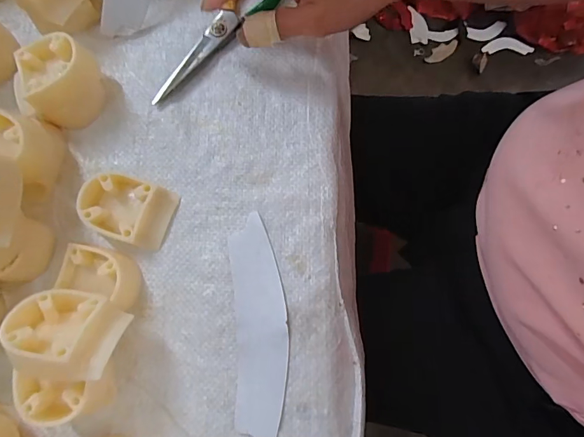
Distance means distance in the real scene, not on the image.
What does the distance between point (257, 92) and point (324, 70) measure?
2.20 inches

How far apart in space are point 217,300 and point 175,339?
0.129 feet

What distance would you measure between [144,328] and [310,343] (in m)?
0.12

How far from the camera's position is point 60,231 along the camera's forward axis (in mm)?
299

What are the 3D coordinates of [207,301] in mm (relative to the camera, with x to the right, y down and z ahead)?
(-59, 58, 281)

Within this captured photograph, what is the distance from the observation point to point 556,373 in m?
0.28

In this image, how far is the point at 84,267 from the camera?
278mm

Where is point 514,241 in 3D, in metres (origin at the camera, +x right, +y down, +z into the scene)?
(0.157, 0.016, 0.277)

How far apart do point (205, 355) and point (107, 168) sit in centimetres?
15.9

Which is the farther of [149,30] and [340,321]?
[149,30]

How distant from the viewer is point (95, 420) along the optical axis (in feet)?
0.88

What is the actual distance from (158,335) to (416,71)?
1064 millimetres

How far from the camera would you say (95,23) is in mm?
336

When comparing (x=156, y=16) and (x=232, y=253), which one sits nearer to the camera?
(x=232, y=253)

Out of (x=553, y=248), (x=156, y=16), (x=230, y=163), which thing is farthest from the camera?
(x=156, y=16)

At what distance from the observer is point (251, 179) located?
297 mm

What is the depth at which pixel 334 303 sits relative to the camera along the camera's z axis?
277 mm

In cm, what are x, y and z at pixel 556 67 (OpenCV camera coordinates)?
(72.1, -41.4, 106.7)

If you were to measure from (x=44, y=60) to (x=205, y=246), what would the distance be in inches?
7.25

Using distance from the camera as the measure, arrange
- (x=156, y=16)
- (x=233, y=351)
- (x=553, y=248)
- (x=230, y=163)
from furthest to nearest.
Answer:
(x=156, y=16) > (x=230, y=163) > (x=233, y=351) > (x=553, y=248)

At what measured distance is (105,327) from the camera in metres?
0.24

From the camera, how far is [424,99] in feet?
1.45
